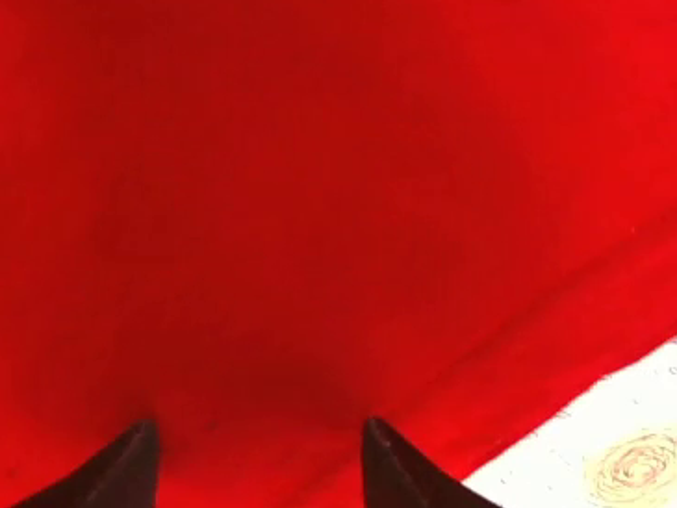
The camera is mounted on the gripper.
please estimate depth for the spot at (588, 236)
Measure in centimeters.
13.6 centimeters

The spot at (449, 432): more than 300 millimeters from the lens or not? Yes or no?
no

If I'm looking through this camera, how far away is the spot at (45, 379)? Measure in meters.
0.132 meters

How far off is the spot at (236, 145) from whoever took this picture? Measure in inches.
4.5 inches

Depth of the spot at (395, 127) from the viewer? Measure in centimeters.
11.8 centimeters

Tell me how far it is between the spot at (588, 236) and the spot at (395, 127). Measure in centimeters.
4.3 centimeters

